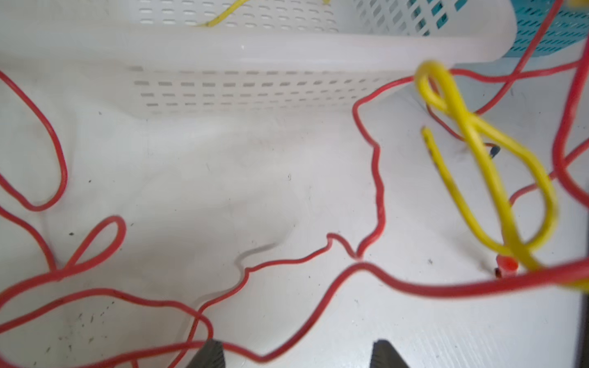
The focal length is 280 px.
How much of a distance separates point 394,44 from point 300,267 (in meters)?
0.137

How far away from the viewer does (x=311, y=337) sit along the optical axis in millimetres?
176

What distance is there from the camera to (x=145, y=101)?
0.516 ft

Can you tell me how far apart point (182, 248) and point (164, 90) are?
0.089 meters

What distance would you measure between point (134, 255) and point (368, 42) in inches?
6.66

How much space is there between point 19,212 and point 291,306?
168 millimetres

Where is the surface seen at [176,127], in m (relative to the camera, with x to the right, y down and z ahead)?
(-0.084, -0.037, 0.199)

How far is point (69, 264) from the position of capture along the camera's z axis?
6.16 inches

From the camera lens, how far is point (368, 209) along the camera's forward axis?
21.8 cm

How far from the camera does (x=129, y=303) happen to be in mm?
157

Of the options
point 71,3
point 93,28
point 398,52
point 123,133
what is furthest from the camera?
point 123,133

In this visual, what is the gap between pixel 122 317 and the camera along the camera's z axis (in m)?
0.154

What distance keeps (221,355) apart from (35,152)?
0.173 m

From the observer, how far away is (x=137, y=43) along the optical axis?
9.6cm

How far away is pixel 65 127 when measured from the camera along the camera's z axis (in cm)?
18.1

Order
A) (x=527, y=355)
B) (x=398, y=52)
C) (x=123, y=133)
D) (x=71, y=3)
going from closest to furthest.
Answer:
(x=398, y=52) < (x=71, y=3) < (x=123, y=133) < (x=527, y=355)

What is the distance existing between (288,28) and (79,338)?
259 millimetres

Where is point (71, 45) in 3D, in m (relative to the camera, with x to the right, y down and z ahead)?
(-0.071, -0.041, 0.091)

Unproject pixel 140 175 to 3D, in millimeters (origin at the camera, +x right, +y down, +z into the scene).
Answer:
(-101, -5, 182)

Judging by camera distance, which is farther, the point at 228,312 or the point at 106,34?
the point at 228,312

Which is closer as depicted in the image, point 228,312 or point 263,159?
point 228,312

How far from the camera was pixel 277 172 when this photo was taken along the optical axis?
20.8 centimetres

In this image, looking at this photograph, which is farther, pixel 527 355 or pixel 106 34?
pixel 527 355
